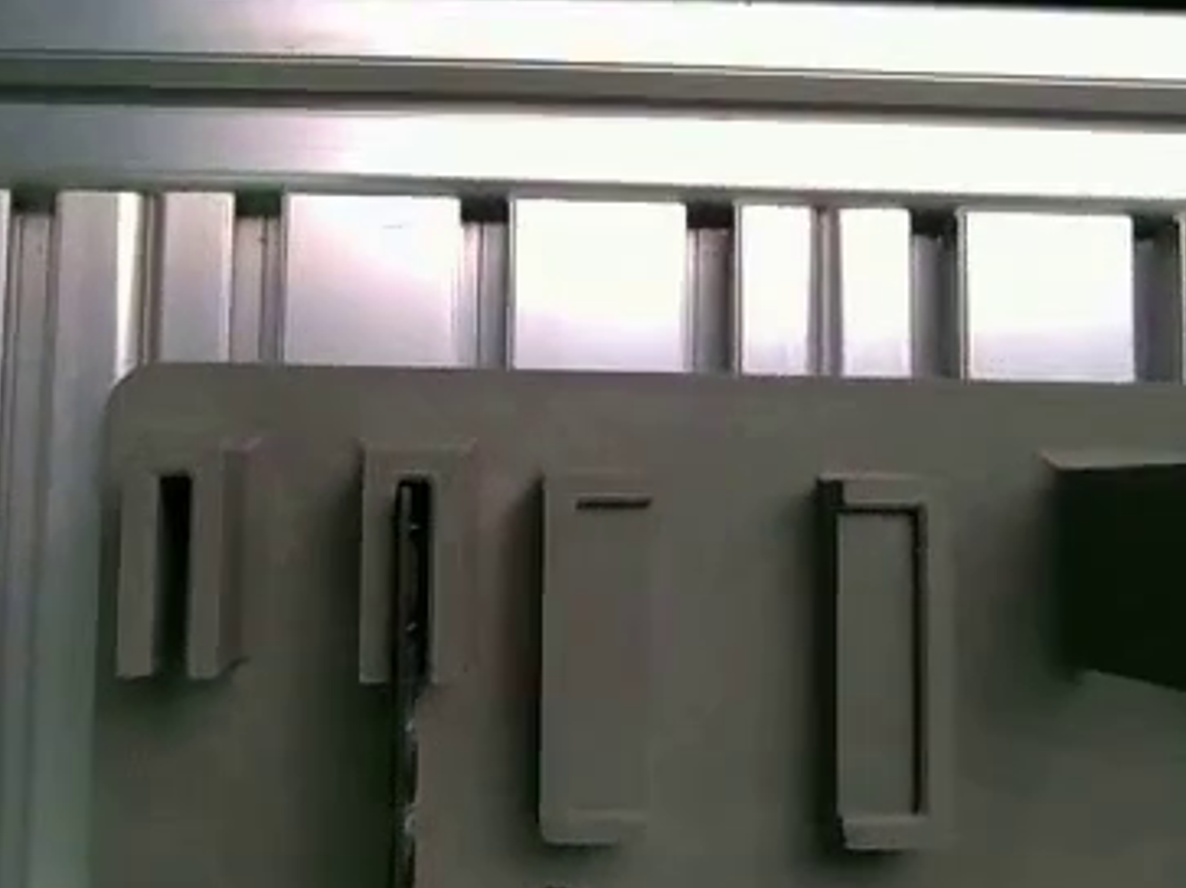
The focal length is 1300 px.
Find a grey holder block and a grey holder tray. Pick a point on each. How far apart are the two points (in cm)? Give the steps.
Grey holder block: pixel (887, 550), depth ≈ 20.9 cm
Grey holder tray: pixel (808, 664), depth ≈ 21.6 cm
Gap in the image plane ≈ 2.2 cm
Depth gap = 21.6 − 20.9 = 0.7 cm
Distance = √(gap in the image plane² + depth gap²) = √(2.2² + 0.7²) = 2.3 cm
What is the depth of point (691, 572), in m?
0.217
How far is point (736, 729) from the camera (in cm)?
21.5
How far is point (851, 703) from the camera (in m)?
0.207
